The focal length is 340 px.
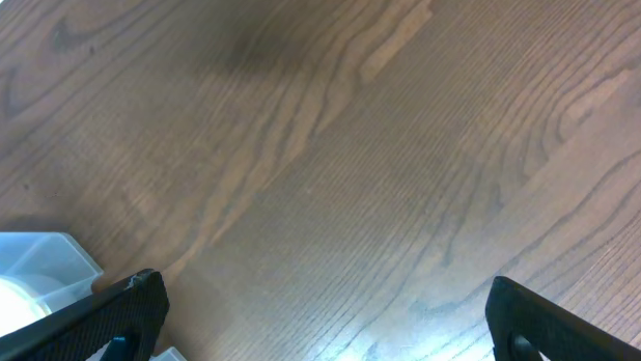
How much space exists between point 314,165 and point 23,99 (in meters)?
0.320

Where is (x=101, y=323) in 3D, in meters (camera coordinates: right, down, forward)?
(-0.047, 0.031, 0.072)

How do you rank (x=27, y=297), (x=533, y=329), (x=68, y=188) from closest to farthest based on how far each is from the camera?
(x=533, y=329)
(x=27, y=297)
(x=68, y=188)

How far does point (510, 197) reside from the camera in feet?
1.055

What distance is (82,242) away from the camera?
34.4 cm

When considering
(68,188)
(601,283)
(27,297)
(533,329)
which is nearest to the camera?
(533,329)

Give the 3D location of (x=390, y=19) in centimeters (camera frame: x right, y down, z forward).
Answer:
(7.1, -16.3, 33.7)

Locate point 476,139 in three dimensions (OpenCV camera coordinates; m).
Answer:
(0.152, -0.040, 0.326)

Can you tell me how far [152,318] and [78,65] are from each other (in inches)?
14.73

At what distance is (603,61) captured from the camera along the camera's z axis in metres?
0.323

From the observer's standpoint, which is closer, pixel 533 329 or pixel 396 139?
pixel 533 329

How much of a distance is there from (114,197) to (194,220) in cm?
8.8

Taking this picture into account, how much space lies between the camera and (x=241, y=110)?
0.341 metres

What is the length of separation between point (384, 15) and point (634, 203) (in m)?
0.301

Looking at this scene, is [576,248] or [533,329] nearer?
[533,329]

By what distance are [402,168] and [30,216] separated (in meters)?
0.387

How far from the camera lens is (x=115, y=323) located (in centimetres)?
7.6

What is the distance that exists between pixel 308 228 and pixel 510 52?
10.42 inches

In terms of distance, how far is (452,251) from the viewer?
12.69 inches

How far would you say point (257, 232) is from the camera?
334mm

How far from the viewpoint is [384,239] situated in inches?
12.86

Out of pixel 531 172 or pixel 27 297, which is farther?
pixel 531 172

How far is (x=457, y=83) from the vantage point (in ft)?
1.082
